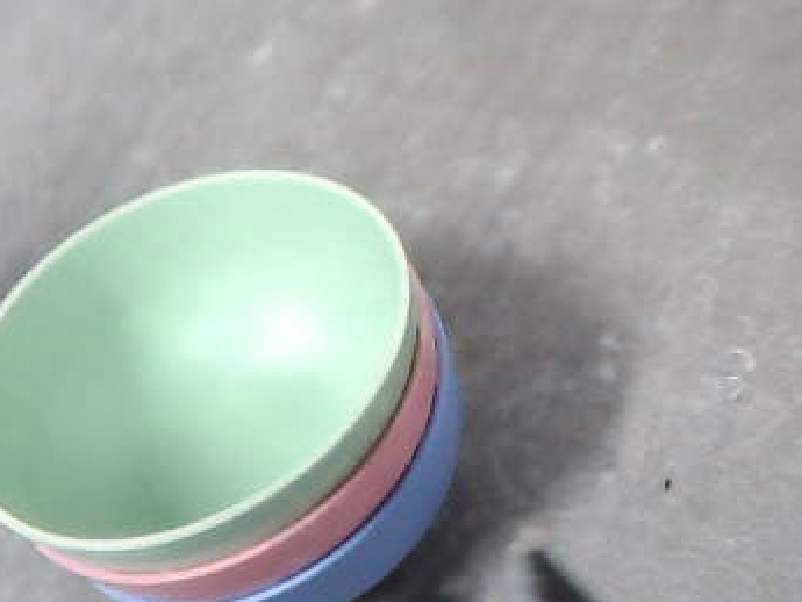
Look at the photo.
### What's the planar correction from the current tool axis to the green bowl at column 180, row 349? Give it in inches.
left by 4.8 and down by 2.7

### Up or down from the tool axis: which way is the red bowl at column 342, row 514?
down

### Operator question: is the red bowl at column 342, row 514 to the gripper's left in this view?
yes

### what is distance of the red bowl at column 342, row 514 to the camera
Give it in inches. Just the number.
12.2

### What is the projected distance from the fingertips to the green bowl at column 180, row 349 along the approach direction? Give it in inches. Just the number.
10.4

